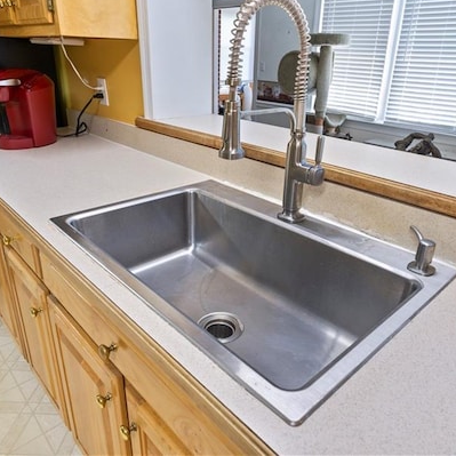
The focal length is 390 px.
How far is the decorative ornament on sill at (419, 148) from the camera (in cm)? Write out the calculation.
Endpoints: (393, 144), (441, 153)
Physical size ≈ 27.5 cm
Size in the image = √((441 - 393)² + (153 - 144)²) = 49 px
Depth = focal length · physical size / size in the image = 390 · 27.5 / 49 = 218.9 cm
